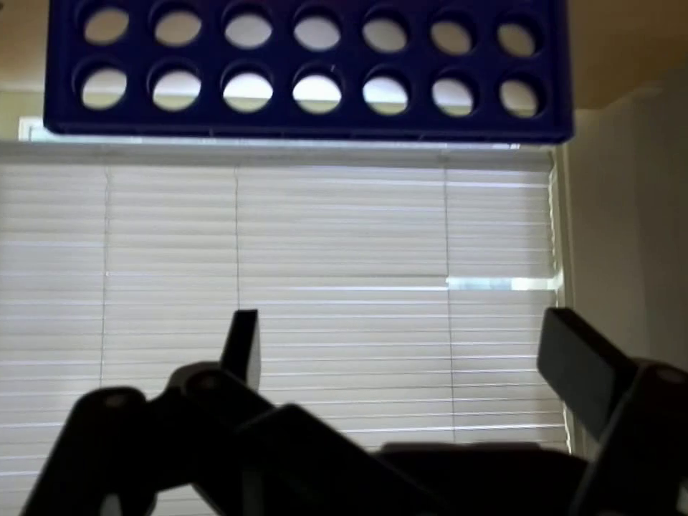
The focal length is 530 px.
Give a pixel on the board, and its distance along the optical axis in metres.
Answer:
[308, 125], 0.253 metres

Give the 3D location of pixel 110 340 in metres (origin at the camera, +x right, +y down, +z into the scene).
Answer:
(-0.335, 0.119, 0.732)

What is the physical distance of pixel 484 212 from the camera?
860mm

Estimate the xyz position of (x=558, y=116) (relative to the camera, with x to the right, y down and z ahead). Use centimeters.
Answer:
(10.7, -7.1, 27.4)

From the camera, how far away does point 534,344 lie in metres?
0.848

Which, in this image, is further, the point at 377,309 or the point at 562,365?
the point at 377,309

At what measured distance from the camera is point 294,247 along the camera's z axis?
798 millimetres

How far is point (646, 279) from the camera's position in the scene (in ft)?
2.867

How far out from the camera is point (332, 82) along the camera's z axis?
263 mm

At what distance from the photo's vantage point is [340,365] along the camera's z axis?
788 mm

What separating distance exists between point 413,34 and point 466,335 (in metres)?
0.627

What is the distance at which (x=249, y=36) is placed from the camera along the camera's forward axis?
0.264m

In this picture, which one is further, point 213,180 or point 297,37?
point 213,180

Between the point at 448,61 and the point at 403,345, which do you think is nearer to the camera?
the point at 448,61

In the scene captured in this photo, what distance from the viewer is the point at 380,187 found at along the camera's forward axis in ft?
2.737

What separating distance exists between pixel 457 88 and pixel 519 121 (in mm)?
37

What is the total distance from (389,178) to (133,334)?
454mm

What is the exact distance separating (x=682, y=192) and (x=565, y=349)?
0.850 meters
